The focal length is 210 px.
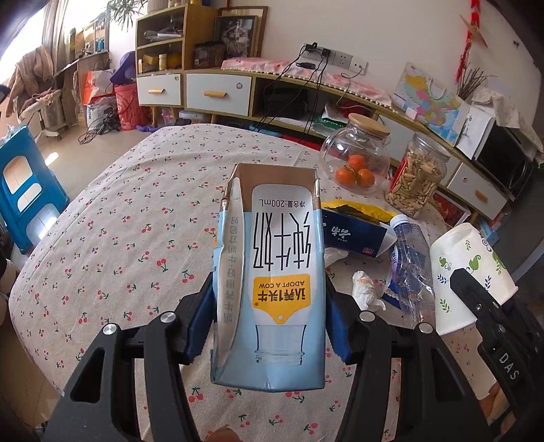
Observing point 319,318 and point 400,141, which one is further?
point 400,141

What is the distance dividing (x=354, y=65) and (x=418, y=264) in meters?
1.073

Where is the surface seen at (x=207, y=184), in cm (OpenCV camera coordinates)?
(-9.8, -6.6, 32.8)

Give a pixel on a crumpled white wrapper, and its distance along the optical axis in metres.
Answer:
[364,292], 0.204 metres

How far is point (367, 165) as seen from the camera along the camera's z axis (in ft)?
1.141

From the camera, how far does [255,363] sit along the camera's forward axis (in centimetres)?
7.7

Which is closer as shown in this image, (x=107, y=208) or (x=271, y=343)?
(x=271, y=343)

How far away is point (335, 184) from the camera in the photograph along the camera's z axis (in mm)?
381

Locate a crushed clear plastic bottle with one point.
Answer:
(408,261)

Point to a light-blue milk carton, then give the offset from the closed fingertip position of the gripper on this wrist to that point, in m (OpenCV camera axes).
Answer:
[272, 272], offset (0.002, -0.012, -0.032)

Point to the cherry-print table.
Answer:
(128,231)

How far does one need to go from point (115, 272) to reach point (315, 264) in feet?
0.782

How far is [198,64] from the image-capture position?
81.0 centimetres

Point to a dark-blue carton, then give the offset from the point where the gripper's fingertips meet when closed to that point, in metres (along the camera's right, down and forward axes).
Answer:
(353, 235), offset (0.099, -0.023, 0.099)

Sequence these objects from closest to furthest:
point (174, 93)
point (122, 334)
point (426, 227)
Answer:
1. point (122, 334)
2. point (426, 227)
3. point (174, 93)

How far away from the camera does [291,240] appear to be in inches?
4.12

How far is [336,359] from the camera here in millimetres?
178

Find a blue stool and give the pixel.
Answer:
(24, 190)

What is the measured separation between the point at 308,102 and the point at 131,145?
1080 mm

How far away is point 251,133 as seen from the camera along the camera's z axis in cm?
46.8

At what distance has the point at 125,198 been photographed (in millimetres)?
287

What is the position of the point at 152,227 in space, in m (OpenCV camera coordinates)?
(-0.159, 0.003, 0.257)

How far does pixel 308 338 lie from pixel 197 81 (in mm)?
1118
